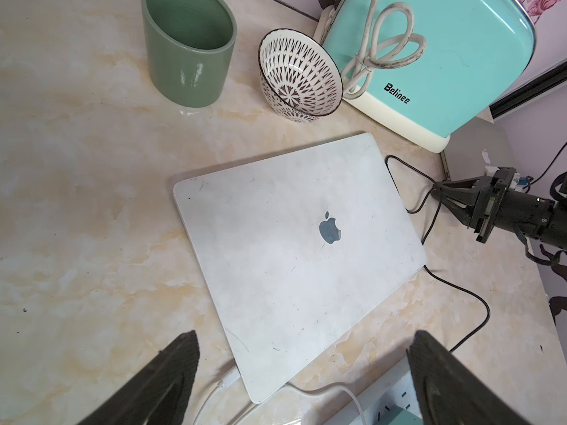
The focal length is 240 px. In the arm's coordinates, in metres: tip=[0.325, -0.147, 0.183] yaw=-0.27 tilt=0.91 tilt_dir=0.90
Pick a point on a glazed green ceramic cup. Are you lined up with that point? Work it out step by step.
Glazed green ceramic cup: pixel (190, 29)
Spot straight below the gripper: (224, 323)
Error right in the image ~ -0.069 m
Error up in the image ~ 0.276 m
Image right, in the arm's axes = (cos(yaw), sin(yaw)) = (cos(-0.27), sin(-0.27)) = (0.964, -0.267)
Image up, in the arm's axes = (-sin(yaw), cos(yaw)) = (0.267, 0.964)
Move = error right * image right + error up * image up = -0.069 * (0.964, -0.267) + 0.276 * (0.267, 0.964) = (0.007, 0.284) m
Target = tip + move = (0.325, -0.147) + (0.007, 0.284) = (0.332, 0.137) m
Length of the move = sqrt(0.007**2 + 0.284**2) = 0.284 m
Lined up (within 0.02 m)? 0.284 >= 0.02, so no
